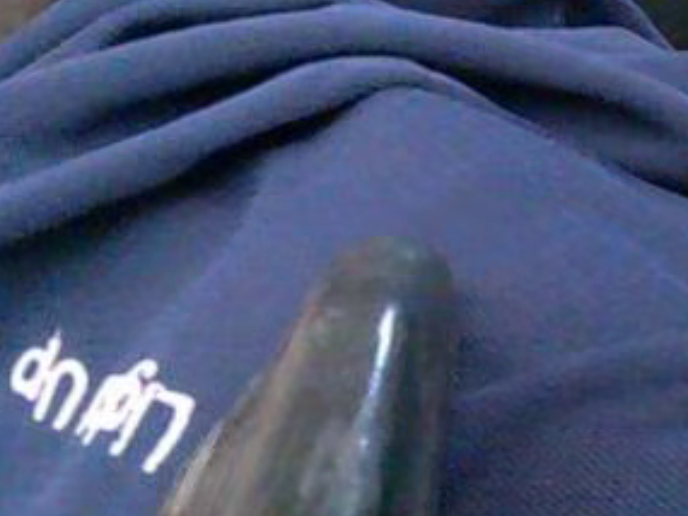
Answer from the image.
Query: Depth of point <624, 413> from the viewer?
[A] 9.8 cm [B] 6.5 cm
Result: [A]
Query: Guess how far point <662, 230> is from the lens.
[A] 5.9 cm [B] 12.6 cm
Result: [B]
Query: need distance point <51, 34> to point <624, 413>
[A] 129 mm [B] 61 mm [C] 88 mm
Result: [A]
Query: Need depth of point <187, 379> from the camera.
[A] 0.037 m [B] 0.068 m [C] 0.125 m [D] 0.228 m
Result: [C]
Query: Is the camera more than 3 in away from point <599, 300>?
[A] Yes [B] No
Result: [A]
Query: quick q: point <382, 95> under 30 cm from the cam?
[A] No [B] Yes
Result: [B]
